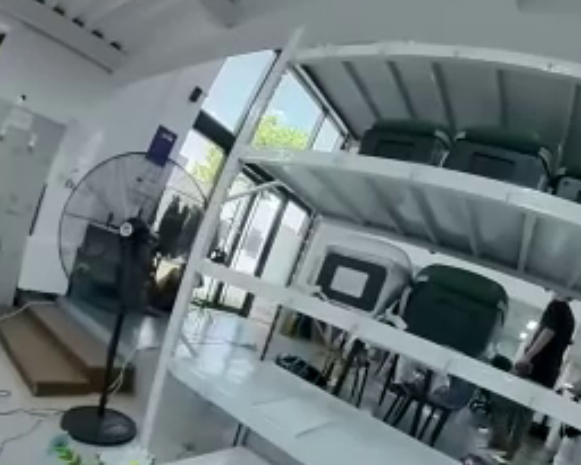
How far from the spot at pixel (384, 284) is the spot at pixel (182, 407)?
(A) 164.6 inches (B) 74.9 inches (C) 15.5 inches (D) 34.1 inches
(B)
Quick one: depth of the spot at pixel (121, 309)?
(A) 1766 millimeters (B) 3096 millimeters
(A)
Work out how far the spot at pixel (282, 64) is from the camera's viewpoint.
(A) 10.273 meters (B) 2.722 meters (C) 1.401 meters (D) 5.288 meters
(C)
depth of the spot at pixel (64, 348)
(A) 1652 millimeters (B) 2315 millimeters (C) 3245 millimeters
(B)
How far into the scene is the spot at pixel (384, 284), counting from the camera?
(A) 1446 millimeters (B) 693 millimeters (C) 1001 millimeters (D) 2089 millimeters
(C)
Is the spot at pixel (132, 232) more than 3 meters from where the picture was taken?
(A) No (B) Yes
(A)
